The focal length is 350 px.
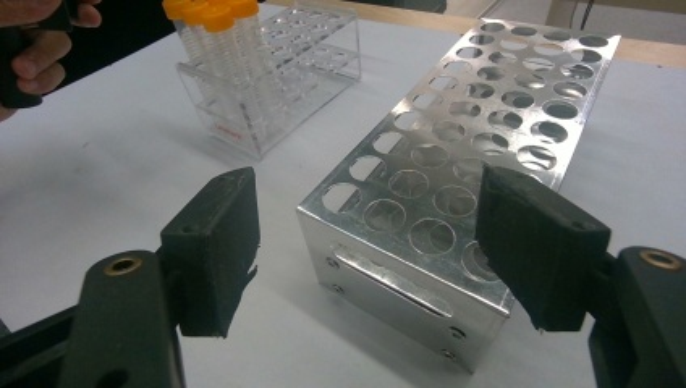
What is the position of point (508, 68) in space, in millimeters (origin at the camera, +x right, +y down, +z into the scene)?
(112, -85, 234)

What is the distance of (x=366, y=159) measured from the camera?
0.632 ft

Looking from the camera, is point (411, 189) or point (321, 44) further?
point (321, 44)

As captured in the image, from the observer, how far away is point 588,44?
0.243m

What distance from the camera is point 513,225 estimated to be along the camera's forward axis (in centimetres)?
8.8

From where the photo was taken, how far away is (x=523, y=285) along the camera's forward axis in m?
0.084

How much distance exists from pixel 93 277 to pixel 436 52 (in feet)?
1.374

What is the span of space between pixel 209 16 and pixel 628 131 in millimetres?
336

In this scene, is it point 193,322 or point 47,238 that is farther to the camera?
point 47,238

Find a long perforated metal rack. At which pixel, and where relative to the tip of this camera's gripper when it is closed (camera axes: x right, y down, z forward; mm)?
(453, 162), offset (48, -25, 67)

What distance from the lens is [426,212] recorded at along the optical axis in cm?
16.0

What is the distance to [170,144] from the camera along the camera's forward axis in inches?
13.49

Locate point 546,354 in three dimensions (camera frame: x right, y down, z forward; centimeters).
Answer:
(10.7, 8.4, 18.2)

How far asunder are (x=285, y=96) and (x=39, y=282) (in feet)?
0.755

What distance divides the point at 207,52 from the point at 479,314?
0.884 feet

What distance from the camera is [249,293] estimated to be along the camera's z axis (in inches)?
8.83

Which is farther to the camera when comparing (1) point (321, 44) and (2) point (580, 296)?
(1) point (321, 44)

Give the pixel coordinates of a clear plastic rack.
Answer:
[304,71]

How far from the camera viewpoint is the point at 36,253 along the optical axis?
0.266 m
